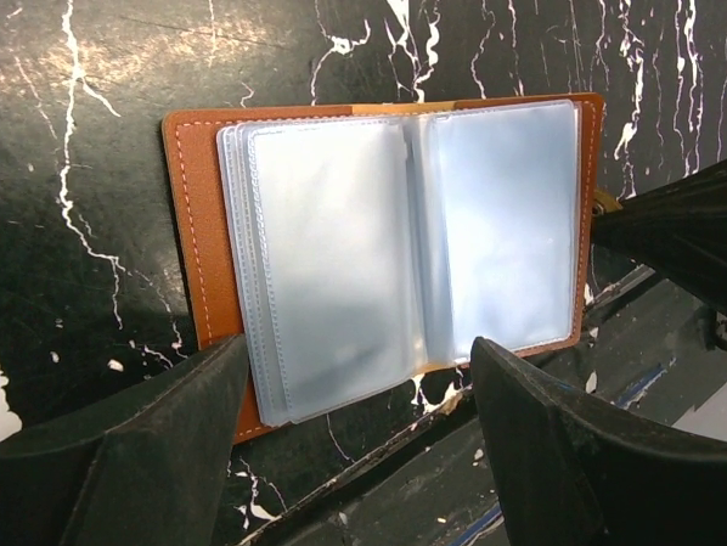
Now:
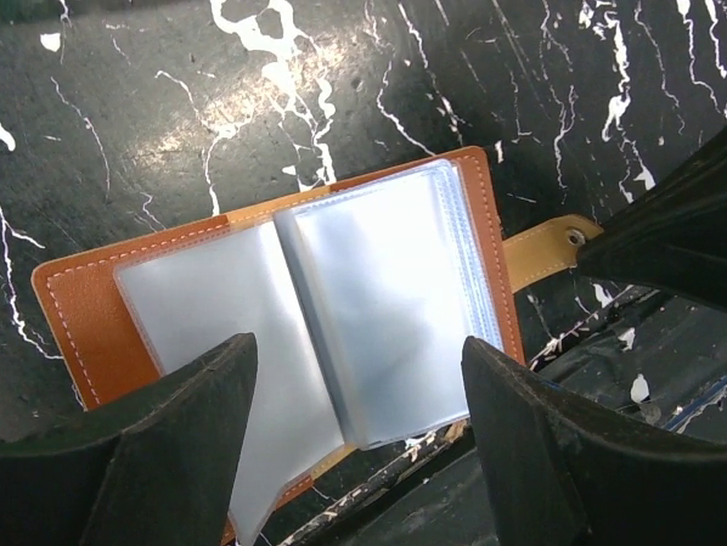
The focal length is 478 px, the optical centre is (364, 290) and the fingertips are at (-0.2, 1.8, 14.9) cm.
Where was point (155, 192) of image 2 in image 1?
[257, 88]
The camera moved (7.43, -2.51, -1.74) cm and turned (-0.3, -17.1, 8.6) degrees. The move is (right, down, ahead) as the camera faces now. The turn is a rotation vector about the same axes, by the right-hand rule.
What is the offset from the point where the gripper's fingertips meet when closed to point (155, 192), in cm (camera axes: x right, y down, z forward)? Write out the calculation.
Same point in image 1: (257, 88)
Lens distortion: small
With the camera's turn undone = (257, 88) rotated by (0.3, 17.1, -8.6) degrees = (373, 98)
Disparity in x = 373 - 155 = 218 px
Pixels from centre = 373 - 364 = 9 px
Depth = (focal length × move right - pixels from centre × move ahead) / disparity = (478 × 7.43 - 9 × (-1.74)) / 218 = (3551.54 - (-15.66)) / 218 = 3567.2 / 218 = 16.4 cm
Right of the camera = (x - centre x) × depth / focal length = (155 - 364) × 16.4 / 478 = -7.2 cm
Down from the camera = (y - centre y) × depth / focal length = (192 - 290) × 16.4 / 478 = -3.4 cm
Offset = (right, down, depth) - fingertips = (-7.2, -3.4, 16.4) - (-0.2, 1.8, 14.9) = (-7.0, -5.2, 1.5) cm
Would closing now pinch that exact spot? no
